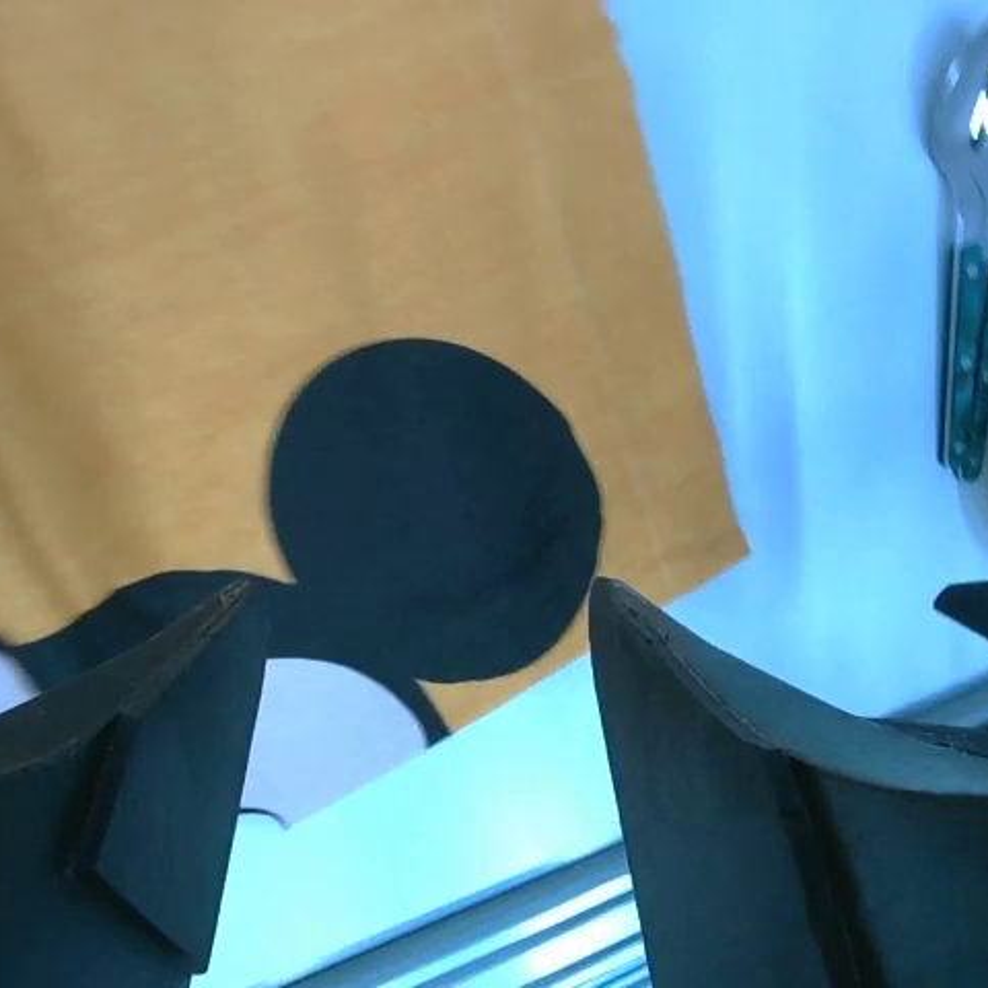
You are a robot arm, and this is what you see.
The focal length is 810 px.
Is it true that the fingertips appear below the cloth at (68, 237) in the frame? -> yes
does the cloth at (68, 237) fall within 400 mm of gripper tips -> yes
